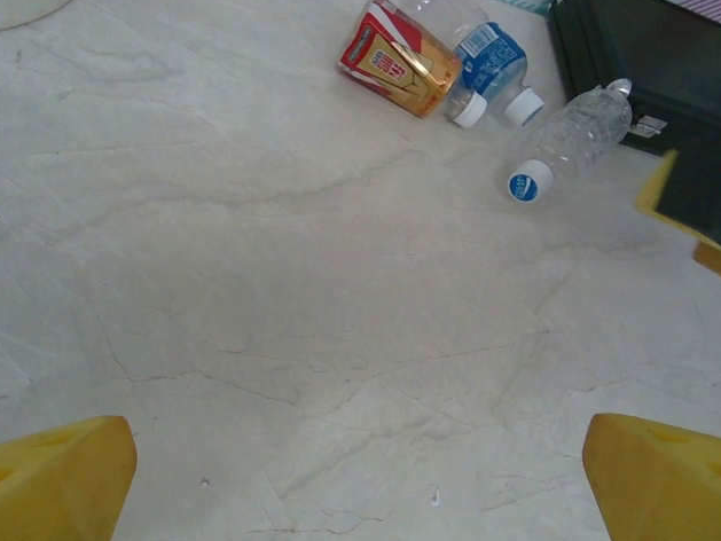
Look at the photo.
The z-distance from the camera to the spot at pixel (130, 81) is 0.33 metres.
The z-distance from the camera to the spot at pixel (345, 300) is 0.31 metres.
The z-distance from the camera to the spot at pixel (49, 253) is 0.26 metres.
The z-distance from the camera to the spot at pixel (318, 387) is 0.28 metres.
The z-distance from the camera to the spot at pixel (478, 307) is 0.34 metres.
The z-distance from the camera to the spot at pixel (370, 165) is 0.37 metres.
